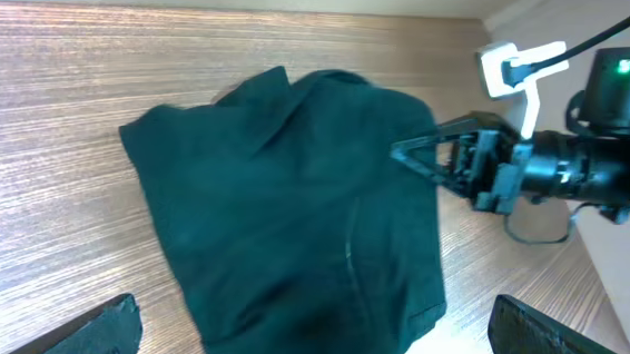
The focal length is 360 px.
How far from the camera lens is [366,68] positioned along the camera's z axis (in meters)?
0.537

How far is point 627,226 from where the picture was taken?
69.5 centimetres

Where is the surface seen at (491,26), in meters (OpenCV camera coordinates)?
(0.394, -0.337, 0.804)

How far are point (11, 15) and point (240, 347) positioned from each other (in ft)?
1.136

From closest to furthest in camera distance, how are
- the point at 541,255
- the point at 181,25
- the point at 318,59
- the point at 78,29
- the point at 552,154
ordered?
the point at 552,154
the point at 78,29
the point at 181,25
the point at 318,59
the point at 541,255

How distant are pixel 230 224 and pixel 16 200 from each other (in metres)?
0.165

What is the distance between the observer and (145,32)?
14.55 inches

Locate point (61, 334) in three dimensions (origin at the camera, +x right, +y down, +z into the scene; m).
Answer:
(-0.049, 0.031, 0.069)

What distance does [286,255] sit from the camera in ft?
1.178

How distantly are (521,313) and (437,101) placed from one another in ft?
1.894

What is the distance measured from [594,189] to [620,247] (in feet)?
1.946

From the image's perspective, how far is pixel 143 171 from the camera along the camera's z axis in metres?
0.316

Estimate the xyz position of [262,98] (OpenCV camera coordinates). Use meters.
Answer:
(-0.057, -0.084, 0.391)

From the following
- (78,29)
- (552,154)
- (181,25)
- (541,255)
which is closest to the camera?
(552,154)

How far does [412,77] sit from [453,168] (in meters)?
0.319

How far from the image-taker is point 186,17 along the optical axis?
401mm

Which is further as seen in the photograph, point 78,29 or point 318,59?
point 318,59

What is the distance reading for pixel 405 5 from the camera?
1.953ft

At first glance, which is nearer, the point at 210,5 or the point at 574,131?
the point at 574,131

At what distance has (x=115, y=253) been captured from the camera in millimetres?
297

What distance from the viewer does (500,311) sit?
0.090 metres

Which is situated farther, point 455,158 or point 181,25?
point 181,25

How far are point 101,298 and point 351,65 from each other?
1.358ft
